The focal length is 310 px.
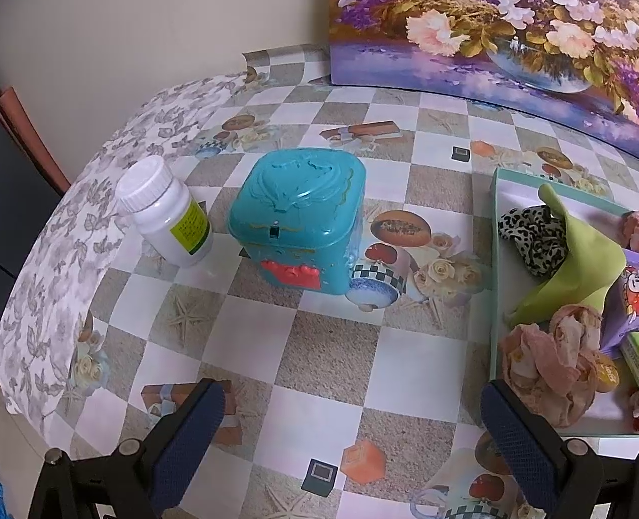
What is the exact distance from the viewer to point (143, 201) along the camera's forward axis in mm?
210

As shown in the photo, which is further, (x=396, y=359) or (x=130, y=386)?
(x=130, y=386)

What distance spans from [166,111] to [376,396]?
2.026 feet

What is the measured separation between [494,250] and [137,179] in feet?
0.943

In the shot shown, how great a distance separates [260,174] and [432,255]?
0.152m

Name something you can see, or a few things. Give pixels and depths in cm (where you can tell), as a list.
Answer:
- leopard scrunchie (534, 240): 20.7 cm
- white bottle (166, 210): 22.9 cm
- teal toy box (297, 220): 17.6 cm
- tray (498, 230)

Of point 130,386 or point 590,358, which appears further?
point 130,386

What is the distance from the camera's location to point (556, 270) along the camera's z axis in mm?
190

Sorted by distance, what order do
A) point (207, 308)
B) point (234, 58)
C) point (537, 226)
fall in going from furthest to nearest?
1. point (234, 58)
2. point (207, 308)
3. point (537, 226)

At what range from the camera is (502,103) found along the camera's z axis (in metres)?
0.355

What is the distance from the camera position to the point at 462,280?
0.229 meters

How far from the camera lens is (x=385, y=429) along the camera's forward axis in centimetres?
18.1

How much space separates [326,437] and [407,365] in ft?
0.250

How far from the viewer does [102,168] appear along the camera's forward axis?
45.8 cm

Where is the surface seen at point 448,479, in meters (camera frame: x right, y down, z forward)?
(0.083, 0.145, 0.152)

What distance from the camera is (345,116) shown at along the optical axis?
0.378 metres

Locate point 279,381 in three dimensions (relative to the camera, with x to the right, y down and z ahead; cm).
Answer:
(-3.0, 8.8, 21.1)

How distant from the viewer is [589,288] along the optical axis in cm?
14.8
